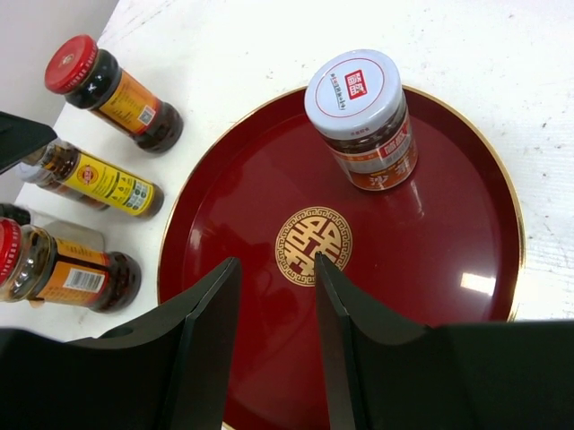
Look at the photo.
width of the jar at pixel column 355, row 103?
58 millimeters
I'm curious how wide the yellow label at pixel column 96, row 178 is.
37 millimeters
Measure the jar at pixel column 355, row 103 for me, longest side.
105 millimeters
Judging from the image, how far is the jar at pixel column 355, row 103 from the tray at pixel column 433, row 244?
120 millimeters
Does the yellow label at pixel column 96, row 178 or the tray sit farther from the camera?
the yellow label
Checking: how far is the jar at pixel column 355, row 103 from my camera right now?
215 millimeters
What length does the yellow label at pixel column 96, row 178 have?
81 millimeters
